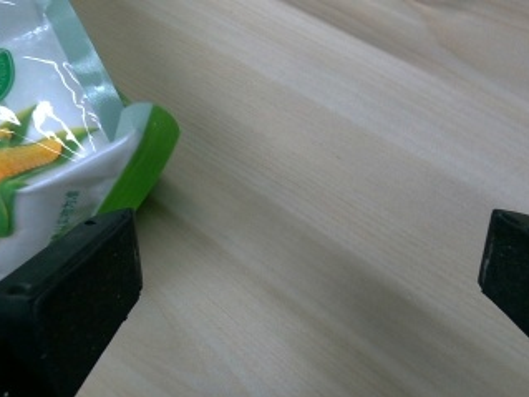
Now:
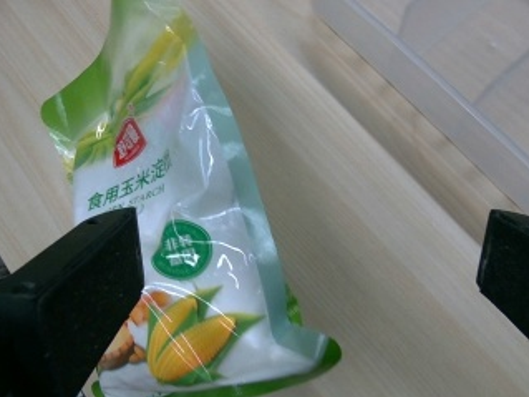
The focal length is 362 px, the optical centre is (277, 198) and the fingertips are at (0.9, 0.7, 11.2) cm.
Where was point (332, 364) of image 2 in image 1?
[171, 147]
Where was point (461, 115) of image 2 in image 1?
out of view
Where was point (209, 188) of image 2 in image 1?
[8, 6]
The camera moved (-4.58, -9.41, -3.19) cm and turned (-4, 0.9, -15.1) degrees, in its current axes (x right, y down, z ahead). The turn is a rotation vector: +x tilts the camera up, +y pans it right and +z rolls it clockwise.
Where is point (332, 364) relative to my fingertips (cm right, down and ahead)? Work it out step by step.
Match in image 1: (171, 147)
Lens distortion: small
Without the rotation = (171, 147) rotated by (4, -0.9, 15.1) degrees = (184, 94)
Parallax in y = 94 - 364 = -270 px
Pixels from centre = 94 - 198 = -104 px
Depth = (focal length * move down - pixels from centre * move ahead) / parallax = (362 * (-9.41) - (-104) * (-3.19)) / (-270) = (-3406.42 - 331.76) / (-270) = -3738.18 / (-270) = 13.8 cm
Right of the camera = (x - centre x) * depth / focal length = (332 - 277) * 13.8 / 362 = 2.1 cm
Down from the camera = (y - centre y) * depth / focal length = (364 - 198) * 13.8 / 362 = 6.3 cm
From the fingertips = (right, down, depth) - fingertips = (2.1, 6.3, 13.8) - (0.9, 0.7, 11.2) = (1.2, 5.6, 2.6) cm
Would the fingertips close on that exact spot? no
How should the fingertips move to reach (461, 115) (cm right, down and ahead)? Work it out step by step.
Match in image 1: out of view, so can't triangulate
Depth by eye: about 17.2 cm
Right of the camera = (x - centre x) * depth / focal length = (461 - 277) * 17.2 / 362 = 8.7 cm
Down from the camera = (y - centre y) * depth / focal length = (115 - 198) * 17.2 / 362 = -3.9 cm
From the fingertips = (right, down, depth) - fingertips = (8.7, -3.9, 17.2) - (0.9, 0.7, 11.2) = (7.8, -4.6, 6.0) cm
Would the fingertips close on that exact spot? no
